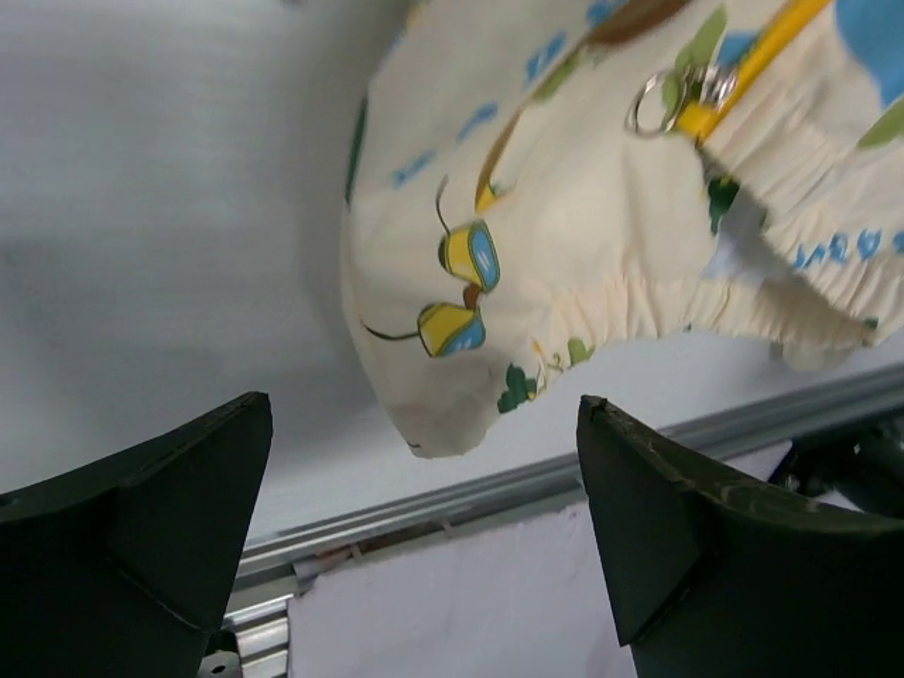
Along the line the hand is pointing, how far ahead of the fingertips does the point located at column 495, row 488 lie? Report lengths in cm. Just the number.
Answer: 4.4
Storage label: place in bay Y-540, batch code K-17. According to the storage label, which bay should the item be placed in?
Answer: Bay Y-540
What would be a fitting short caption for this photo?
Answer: Gripper above a printed cream fabric item
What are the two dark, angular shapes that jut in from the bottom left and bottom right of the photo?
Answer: They are the fingers of the gripper.
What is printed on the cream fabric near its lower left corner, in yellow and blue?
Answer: A cartoon pair of glasses with yellow frames and blue lenses is printed there.
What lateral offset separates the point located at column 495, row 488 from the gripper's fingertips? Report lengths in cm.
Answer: right: 3.3
